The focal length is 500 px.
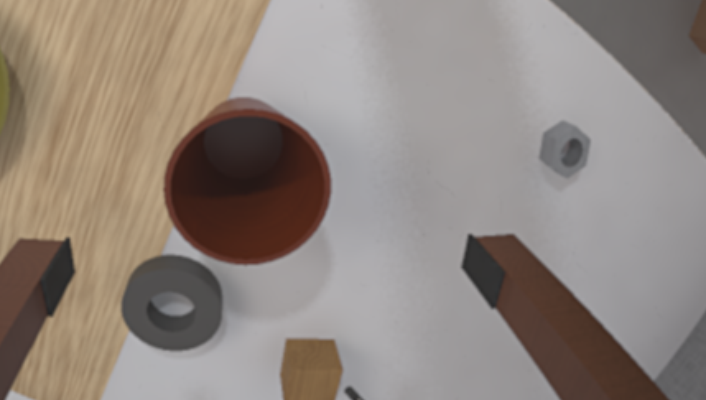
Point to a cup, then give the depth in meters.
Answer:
(247, 185), 0.285 meters

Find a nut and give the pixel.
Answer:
(573,152)

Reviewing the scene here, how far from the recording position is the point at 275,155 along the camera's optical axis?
0.954 ft

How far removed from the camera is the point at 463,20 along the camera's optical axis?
0.956 ft

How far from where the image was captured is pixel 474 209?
0.34 meters

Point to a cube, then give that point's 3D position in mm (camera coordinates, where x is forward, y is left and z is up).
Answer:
(310, 372), at (323, 25, -115)

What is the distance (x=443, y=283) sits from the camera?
0.36m

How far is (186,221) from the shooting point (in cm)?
22.0

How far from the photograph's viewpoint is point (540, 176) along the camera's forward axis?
348 mm

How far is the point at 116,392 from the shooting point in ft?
1.12

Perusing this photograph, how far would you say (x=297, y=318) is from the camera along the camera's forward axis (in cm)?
34.6
